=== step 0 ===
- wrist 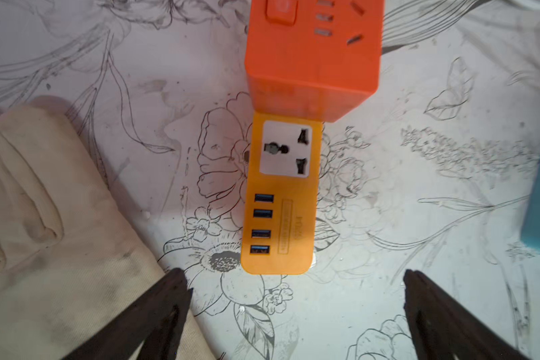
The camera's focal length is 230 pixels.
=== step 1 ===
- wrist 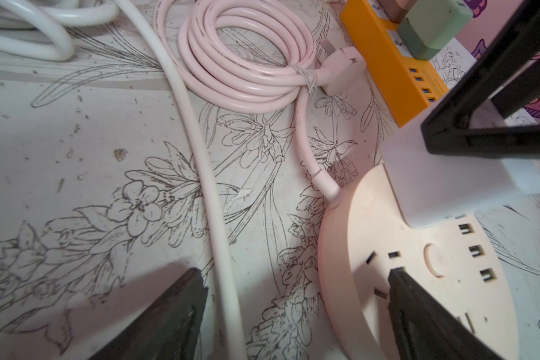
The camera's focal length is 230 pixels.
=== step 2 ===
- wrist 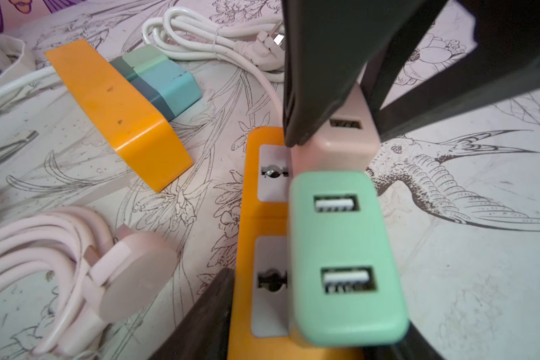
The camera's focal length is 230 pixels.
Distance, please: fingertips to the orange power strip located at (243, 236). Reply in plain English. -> 3.0 centimeters from the fingertips.
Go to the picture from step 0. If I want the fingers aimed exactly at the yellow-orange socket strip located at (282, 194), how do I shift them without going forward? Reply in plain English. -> Shift 0.9 centimeters to the left and 0.7 centimeters up.
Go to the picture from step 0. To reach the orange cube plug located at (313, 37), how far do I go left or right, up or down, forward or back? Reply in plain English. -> Go 0.7 centimeters to the right, 8.6 centimeters up and 4.3 centimeters forward.
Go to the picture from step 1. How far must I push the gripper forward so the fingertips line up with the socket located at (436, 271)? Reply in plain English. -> 0.8 centimeters in the pointing direction.
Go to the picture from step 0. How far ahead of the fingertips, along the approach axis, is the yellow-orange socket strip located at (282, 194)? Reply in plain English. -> 4.8 centimeters ahead.
